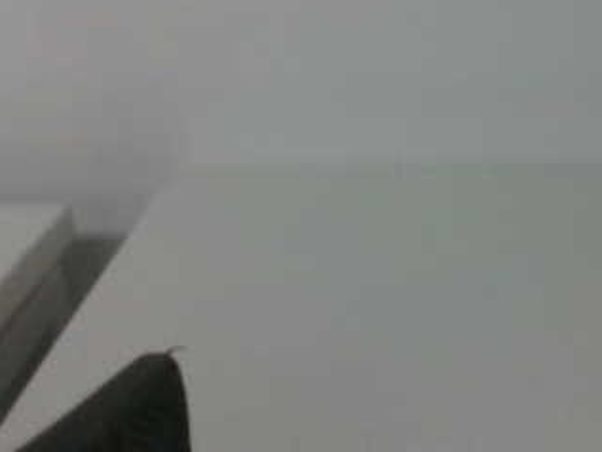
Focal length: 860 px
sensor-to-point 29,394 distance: 45.1 centimetres
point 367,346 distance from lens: 45.7 centimetres
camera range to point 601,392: 40.6 centimetres
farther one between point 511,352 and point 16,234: Point 16,234
